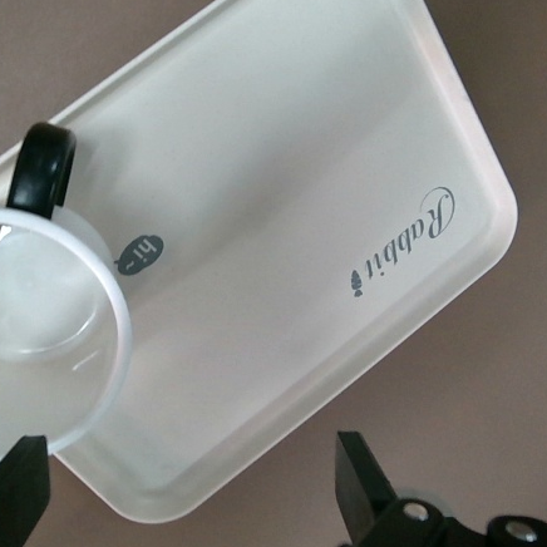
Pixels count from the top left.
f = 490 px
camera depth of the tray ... 27.2 cm
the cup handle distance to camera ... 17.2 cm
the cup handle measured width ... 1.8 cm
